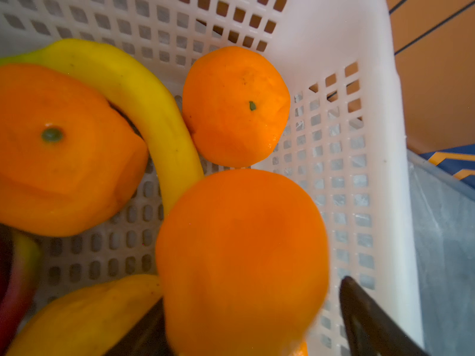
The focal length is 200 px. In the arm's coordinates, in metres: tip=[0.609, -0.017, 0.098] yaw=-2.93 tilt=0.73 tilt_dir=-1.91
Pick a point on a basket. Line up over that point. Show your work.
Basket: pixel (342, 46)
Where the gripper would land: (224, 254)
Offset right in the picture ≈ 0.045 m
Offset up in the picture ≈ 0.123 m
Picture right, in the arm's axes = (cos(yaw), sin(yaw)) = (cos(-2.93), sin(-2.93)) = (-0.978, -0.210)
Picture up, in the arm's axes = (-sin(yaw), cos(yaw)) = (0.210, -0.978)
Move = offset right × picture right + offset up × picture up = 0.045 × (-0.978, -0.210) + 0.123 × (0.210, -0.978) = (-0.018, -0.130) m
New position = tip + move = (0.609, -0.017) + (-0.018, -0.130) = (0.591, -0.147) m
Length of the move = √((-0.018)² + (-0.130)²) = 0.131 m
Already lined up (within 0.02 m)? 0.131 ≥ 0.02, so no
